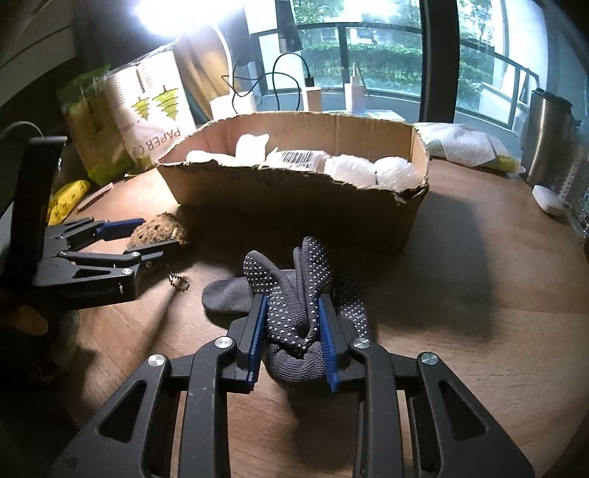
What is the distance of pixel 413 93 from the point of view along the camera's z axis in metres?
1.419

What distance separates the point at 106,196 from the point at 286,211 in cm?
38.7

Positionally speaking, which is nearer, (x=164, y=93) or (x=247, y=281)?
(x=247, y=281)

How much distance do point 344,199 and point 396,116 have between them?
311mm

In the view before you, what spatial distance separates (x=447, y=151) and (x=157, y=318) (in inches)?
15.58

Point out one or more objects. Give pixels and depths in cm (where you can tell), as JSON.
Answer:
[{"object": "box", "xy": [295, 195], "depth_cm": 15.7}, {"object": "grey dotted glove", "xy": [295, 294], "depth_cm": 11.3}, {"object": "bear", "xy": [155, 234], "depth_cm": 18.2}, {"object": "steel flask", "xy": [549, 136]}]

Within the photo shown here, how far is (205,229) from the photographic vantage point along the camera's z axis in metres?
0.218

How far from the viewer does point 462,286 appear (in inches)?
5.37

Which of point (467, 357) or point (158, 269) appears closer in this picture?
point (467, 357)

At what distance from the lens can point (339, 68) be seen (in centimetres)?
140.2

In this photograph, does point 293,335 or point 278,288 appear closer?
point 293,335

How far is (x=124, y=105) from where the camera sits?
0.259 metres

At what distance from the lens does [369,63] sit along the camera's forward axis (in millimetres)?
1307

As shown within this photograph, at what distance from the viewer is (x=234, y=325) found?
0.299ft

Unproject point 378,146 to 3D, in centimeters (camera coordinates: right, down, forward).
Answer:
(9.5, -10.1, 21.7)

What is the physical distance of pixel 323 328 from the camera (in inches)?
3.58

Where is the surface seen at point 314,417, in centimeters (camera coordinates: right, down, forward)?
(1.3, 10.1, 10.0)

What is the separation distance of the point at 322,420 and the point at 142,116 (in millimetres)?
461
